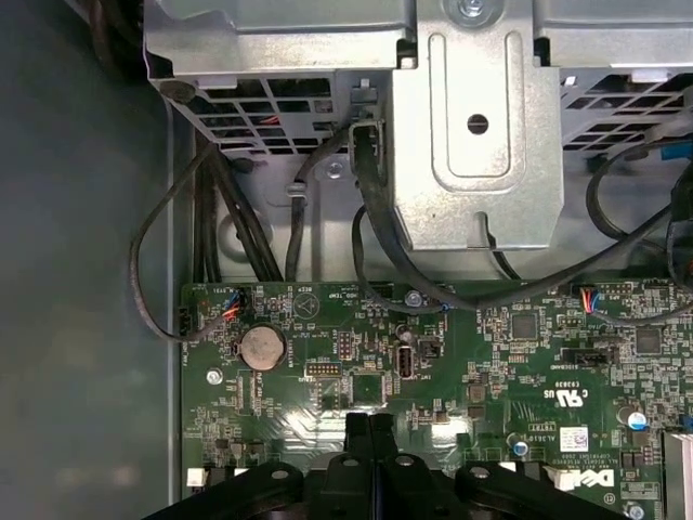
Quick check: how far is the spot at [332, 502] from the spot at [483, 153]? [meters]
~0.097 meters
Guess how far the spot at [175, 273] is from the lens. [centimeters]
~20.1 centimeters
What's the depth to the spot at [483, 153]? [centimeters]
~12.2 centimeters
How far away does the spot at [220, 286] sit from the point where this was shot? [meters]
~0.204 meters
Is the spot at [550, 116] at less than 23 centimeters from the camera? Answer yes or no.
yes
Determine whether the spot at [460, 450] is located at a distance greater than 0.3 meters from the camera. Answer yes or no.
no
